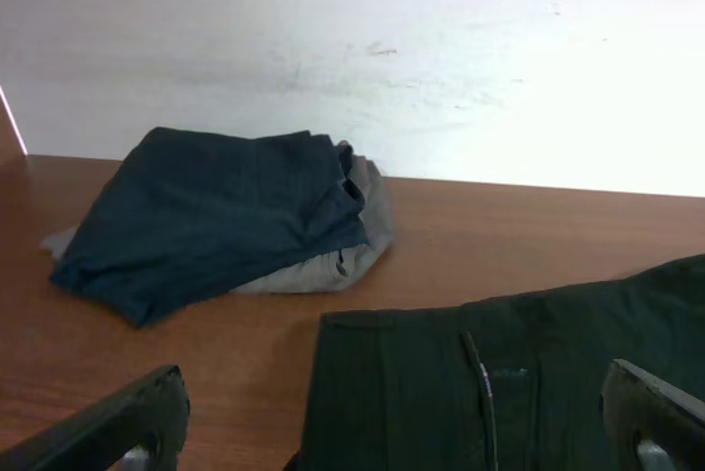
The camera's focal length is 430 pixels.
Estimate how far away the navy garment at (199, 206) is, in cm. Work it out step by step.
Real span ≈ 30.3 cm
Endpoints: (62, 258), (350, 151)
Apparent span = √((350 - 62)² + (258 - 151)²) = 307 px
Depth = focal length × real span / apparent span = 430 × 30.3 / 307 = 42.4 cm
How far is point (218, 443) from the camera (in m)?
0.26
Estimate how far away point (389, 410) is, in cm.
28.1
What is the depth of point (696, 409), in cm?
6.9
